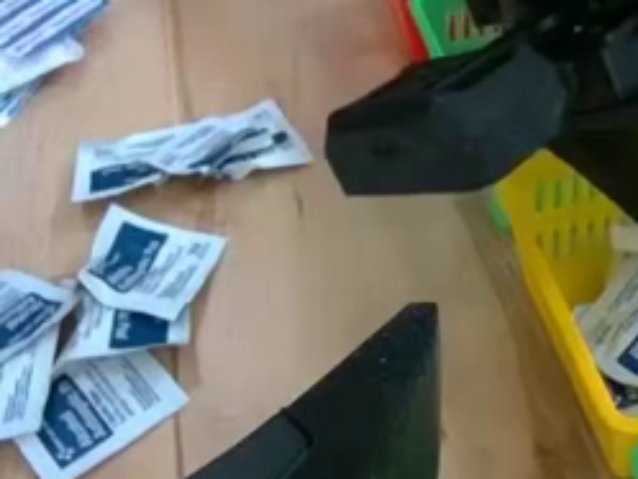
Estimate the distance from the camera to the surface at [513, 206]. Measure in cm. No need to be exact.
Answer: 28
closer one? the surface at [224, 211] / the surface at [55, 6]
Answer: surface at [224, 211]
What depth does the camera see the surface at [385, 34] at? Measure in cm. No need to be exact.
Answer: 44
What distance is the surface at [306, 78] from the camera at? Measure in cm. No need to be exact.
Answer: 42
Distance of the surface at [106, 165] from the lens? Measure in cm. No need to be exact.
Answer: 39
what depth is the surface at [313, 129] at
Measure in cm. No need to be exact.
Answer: 40
